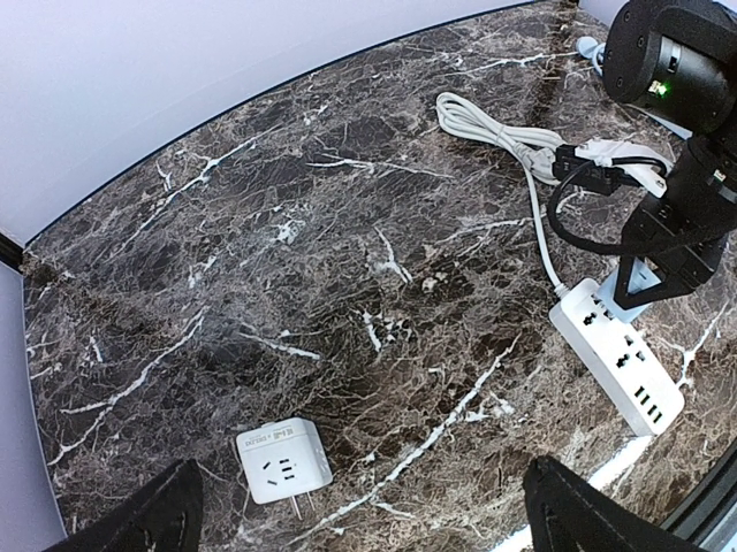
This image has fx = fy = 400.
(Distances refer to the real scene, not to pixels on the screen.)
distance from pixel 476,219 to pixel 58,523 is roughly 58.9 cm
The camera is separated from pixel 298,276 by 39.2 cm.
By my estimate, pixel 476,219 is 39.5 cm from the camera.
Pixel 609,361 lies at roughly 28.8 cm from the camera.
